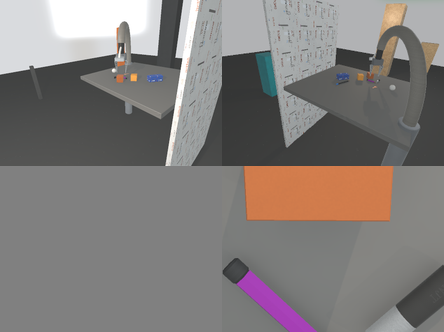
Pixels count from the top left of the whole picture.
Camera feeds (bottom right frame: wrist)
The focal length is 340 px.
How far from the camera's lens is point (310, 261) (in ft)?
0.538

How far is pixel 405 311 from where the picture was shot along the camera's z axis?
0.160m

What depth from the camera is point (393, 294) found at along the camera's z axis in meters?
0.171

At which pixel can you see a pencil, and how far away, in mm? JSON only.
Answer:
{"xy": [283, 314], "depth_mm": 161}

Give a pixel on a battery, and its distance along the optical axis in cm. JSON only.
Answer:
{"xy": [414, 310], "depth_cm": 15.9}

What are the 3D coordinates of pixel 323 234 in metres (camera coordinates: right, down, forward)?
(-0.005, -0.007, 0.160)

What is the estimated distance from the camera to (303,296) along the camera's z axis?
169 mm

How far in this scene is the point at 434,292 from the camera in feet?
0.513

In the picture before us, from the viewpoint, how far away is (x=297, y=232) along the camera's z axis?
0.522ft

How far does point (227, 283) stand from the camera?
0.544ft

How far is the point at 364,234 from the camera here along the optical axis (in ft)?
0.527

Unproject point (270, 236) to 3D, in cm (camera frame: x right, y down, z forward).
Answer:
(-2.9, -0.6, 15.9)
